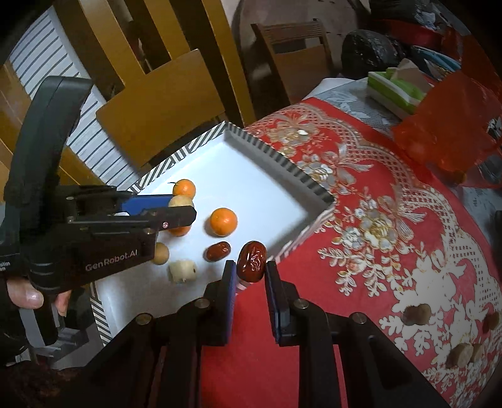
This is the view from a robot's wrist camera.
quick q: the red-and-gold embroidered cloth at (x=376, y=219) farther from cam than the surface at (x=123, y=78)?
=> No.
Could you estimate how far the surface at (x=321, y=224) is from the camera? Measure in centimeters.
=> 20.6 centimetres.
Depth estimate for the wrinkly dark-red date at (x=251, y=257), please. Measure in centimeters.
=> 11.9 centimetres.
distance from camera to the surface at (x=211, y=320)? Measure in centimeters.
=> 7.2 centimetres.
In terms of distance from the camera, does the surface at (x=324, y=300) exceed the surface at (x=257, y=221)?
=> No.
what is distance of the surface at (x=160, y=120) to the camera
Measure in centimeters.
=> 52.4 centimetres.
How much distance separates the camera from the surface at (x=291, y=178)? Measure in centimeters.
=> 22.8 centimetres.
